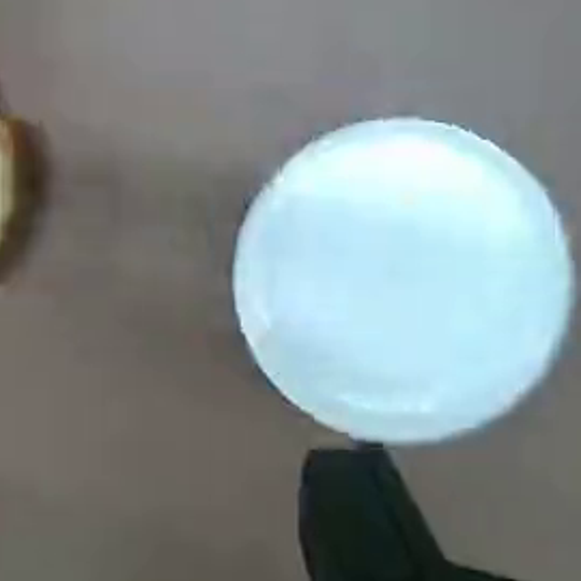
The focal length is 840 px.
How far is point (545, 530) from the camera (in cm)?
49.5
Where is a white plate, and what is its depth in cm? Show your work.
Location: (403, 267)
Endpoints: (287, 164), (520, 397)
Span in the image = √((520 - 287)² + (397 - 164)²) = 330 px
Actual span ≈ 18.9 cm
Distance = focal length × actual span / span in the image = 840 × 18.9 / 330 = 48.1 cm
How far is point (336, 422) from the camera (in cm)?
48.6
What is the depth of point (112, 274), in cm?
50.9
